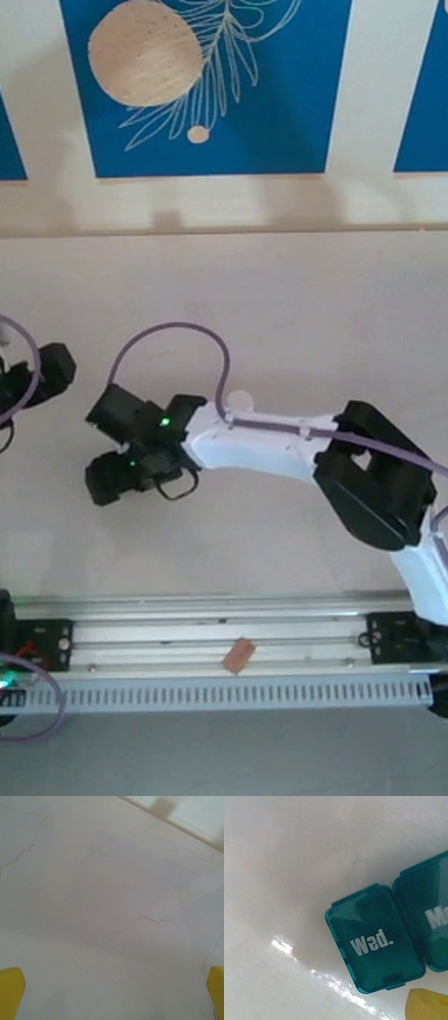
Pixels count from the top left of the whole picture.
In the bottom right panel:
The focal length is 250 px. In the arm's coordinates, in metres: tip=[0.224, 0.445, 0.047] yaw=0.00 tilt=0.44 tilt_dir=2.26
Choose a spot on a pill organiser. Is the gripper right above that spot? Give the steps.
Pill organiser: pixel (418, 933)
Going straight down, the gripper lands at: (331, 967)
Error right in the picture ≈ 0.037 m
Error up in the picture ≈ 0.025 m
Picture right, in the arm's axes = (cos(yaw), sin(yaw)) = (cos(0.00), sin(0.00)) = (1.000, 0.000)
Picture up, in the arm's axes = (-sin(yaw), cos(yaw)) = (0.000, 1.000)
Move = error right · picture right + error up · picture up = 0.037 · (1.000, 0.000) + 0.025 · (0.000, 1.000) = (0.037, 0.025) m
Goal = tip + move = (0.224, 0.445) + (0.037, 0.025) = (0.261, 0.470) m
Length of the move = √(0.037² + 0.025²) = 0.045 m
Lined up (within 0.02 m)? 0.045 ≥ 0.02, so no
